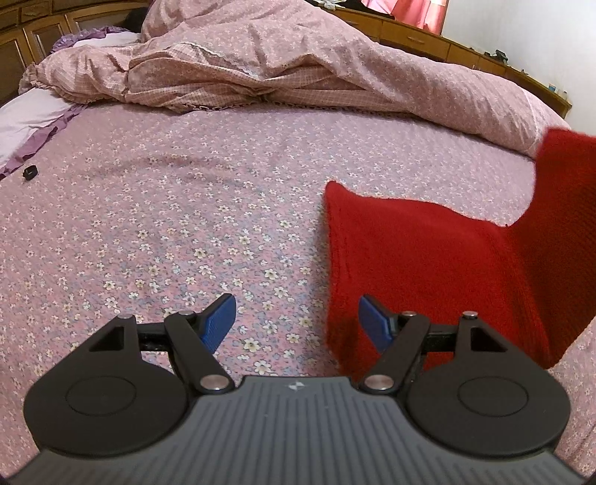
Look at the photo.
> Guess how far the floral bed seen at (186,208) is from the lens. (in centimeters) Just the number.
29.0
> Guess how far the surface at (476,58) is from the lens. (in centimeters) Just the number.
158.4
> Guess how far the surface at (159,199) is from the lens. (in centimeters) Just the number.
29.5
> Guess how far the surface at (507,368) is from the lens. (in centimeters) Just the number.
5.4
